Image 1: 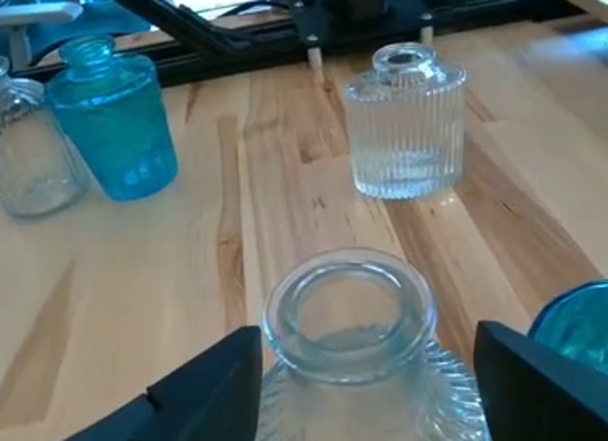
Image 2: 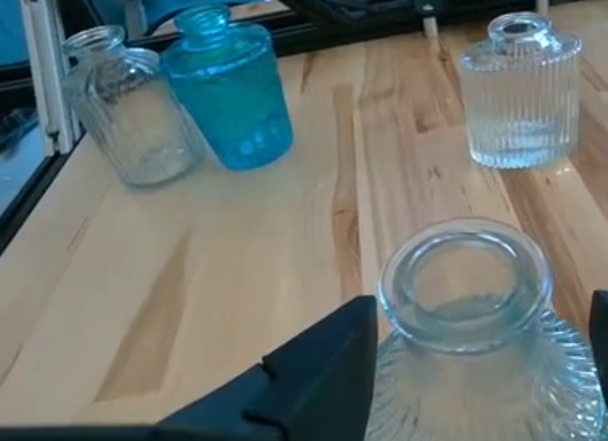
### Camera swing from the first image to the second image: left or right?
left

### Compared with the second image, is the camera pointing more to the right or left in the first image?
right

